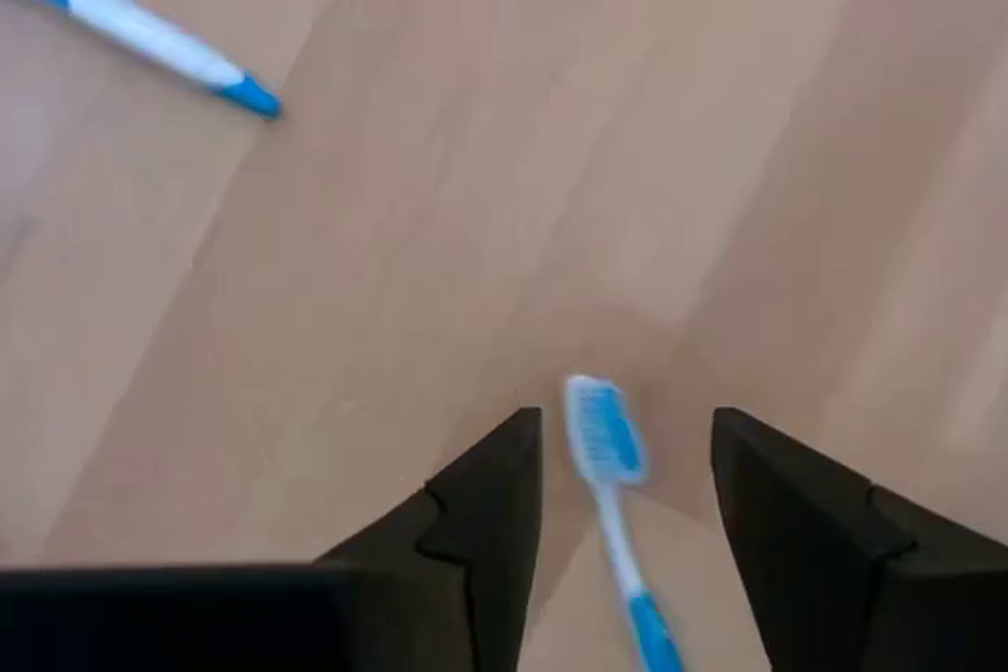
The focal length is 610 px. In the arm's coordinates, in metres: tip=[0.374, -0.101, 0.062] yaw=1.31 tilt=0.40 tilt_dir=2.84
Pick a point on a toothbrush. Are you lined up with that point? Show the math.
Toothbrush: at (600, 428)
Going straight down, the gripper lands at: (608, 403)
Error right in the picture: about -0.002 m
Error up in the picture: about -0.007 m
Picture right, in the arm's axes = (cos(yaw), sin(yaw)) = (cos(1.31), sin(1.31)) = (0.258, 0.966)
Picture up, in the arm's axes = (-sin(yaw), cos(yaw)) = (-0.966, 0.258)
Move = error right * picture right + error up * picture up = -0.002 * (0.258, 0.966) + (-0.007) * (-0.966, 0.258) = (0.006, -0.004) m
New position = tip + move = (0.374, -0.101) + (0.006, -0.004) = (0.380, -0.105) m
Length of the move = sqrt(0.006^2 + (-0.004)^2) = 0.007 m
Lined up (within 0.02 m)? 0.007 < 0.02, so yes
